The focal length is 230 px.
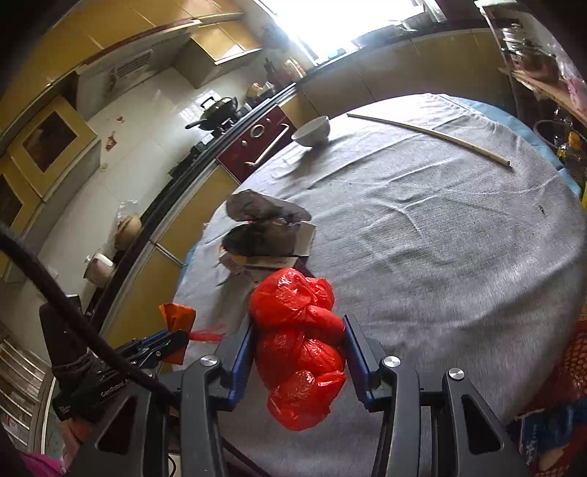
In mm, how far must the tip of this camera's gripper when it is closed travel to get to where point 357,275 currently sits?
131

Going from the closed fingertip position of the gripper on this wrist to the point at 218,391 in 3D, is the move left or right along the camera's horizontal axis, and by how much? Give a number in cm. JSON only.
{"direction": "left", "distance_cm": 2.7}

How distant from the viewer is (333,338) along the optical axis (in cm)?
9.5

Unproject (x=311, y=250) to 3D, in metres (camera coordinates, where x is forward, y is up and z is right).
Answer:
(0.314, 0.010, 0.020)

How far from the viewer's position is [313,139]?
0.530 metres

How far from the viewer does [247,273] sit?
37.8cm

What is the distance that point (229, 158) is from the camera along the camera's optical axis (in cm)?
86.8

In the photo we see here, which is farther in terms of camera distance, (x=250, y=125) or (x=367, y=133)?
(x=250, y=125)

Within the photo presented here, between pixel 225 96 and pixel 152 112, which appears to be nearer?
pixel 152 112

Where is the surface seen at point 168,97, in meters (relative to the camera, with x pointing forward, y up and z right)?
(1.103, 1.144, -0.913)

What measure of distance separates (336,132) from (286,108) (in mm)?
839

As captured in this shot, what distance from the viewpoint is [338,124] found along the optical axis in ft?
1.936

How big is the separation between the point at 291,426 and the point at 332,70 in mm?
1658

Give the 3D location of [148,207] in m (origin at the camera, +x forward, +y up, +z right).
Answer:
(1.091, 0.298, -0.873)

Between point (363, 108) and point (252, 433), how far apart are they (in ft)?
2.648

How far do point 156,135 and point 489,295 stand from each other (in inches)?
64.71

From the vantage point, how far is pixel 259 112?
0.998 metres

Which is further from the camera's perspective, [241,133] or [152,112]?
[152,112]

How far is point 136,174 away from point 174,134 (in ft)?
1.280

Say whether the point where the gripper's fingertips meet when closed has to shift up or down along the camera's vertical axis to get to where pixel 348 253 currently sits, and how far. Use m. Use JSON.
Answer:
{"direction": "up", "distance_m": 0.042}

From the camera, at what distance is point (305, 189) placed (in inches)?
17.17

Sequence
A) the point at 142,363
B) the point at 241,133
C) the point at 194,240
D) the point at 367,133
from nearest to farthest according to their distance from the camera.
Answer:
the point at 142,363 → the point at 367,133 → the point at 194,240 → the point at 241,133

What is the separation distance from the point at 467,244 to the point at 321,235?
0.198 meters

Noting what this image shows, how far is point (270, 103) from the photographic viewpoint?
3.487 ft

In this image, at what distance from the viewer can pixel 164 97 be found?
3.537 feet

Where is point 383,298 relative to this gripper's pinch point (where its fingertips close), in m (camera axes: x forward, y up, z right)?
(0.076, -0.003, 0.082)

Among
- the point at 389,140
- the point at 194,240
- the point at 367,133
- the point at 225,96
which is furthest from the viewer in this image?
the point at 225,96
